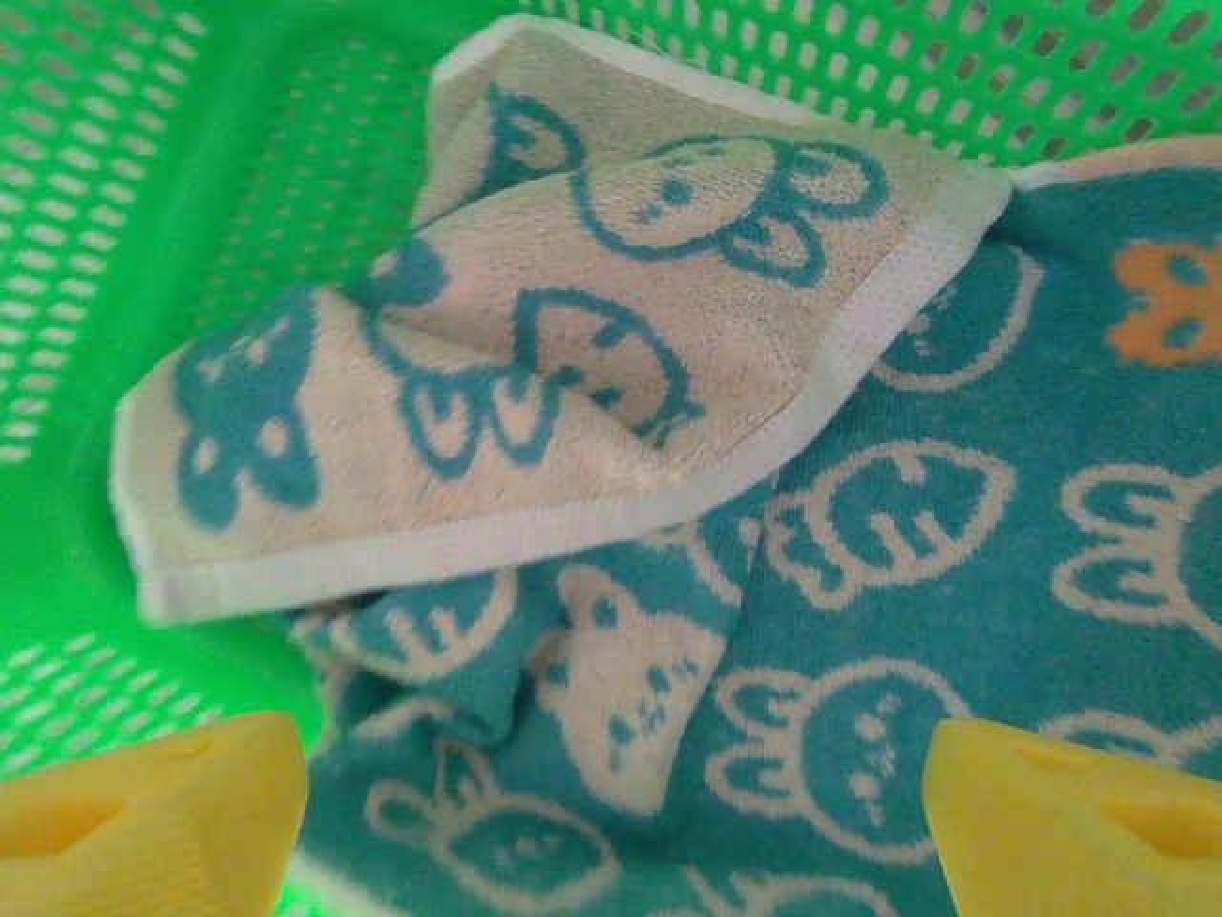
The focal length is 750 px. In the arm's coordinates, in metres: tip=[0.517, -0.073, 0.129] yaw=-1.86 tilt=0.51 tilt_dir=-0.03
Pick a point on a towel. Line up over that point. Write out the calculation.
Towel: pixel (669, 711)
Where the gripper would land: (671, 636)
Offset right in the image ≈ -0.001 m
Offset up in the image ≈ -0.017 m
Image right, in the arm's axes = (cos(yaw), sin(yaw)) = (cos(-1.86), sin(-1.86)) = (-0.285, -0.958)
Image up, in the arm's axes = (-sin(yaw), cos(yaw)) = (0.958, -0.285)
Move = offset right × image right + offset up × image up = -0.001 × (-0.285, -0.958) + (-0.017) × (0.958, -0.285) = (-0.016, 0.006) m
New position = tip + move = (0.517, -0.073) + (-0.016, 0.006) = (0.501, -0.067) m
Length of the move = √((-0.016)² + 0.006²) = 0.017 m
Lined up before the move (within 0.02 m)? 0.017 < 0.02, so yes
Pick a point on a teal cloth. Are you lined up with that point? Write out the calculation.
Teal cloth: pixel (990, 543)
Where the gripper would land: (671, 636)
Offset right in the image ≈ 0.078 m
Offset up in the image ≈ 0.023 m
Image right, in the arm's axes = (cos(yaw), sin(yaw)) = (cos(-1.86), sin(-1.86)) = (-0.285, -0.958)
Image up, in the arm's axes = (-sin(yaw), cos(yaw)) = (0.958, -0.285)
Move = offset right × image right + offset up × image up = 0.078 × (-0.285, -0.958) + 0.023 × (0.958, -0.285) = (0.000, -0.081) m
New position = tip + move = (0.517, -0.073) + (0.000, -0.081) = (0.517, -0.154) m
Length of the move = √(0.000² + (-0.081)²) = 0.081 m
Lined up (within 0.02 m)? 0.081 ≥ 0.02, so no
